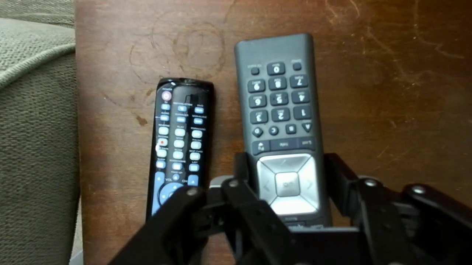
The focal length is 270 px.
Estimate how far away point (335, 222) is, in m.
0.26
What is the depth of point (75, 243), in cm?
27.7
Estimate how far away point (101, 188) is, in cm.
26.0
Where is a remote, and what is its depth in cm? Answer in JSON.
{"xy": [274, 59], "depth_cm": 16.5}
